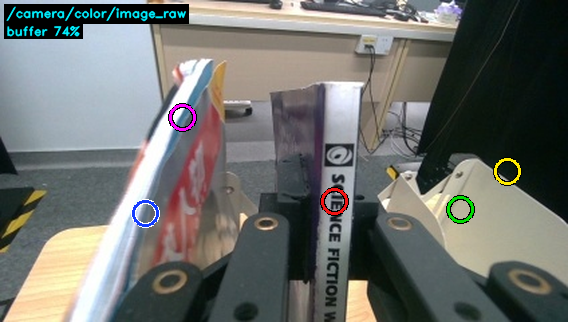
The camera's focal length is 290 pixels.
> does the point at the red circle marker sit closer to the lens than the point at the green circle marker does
yes
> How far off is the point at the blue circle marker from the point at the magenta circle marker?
approximately 5.6 cm
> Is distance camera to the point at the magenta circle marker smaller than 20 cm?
yes
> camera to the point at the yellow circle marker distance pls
approximately 140.1 cm
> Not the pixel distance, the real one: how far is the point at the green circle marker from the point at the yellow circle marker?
approximately 134.8 cm
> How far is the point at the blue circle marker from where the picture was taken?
approximately 8.2 cm
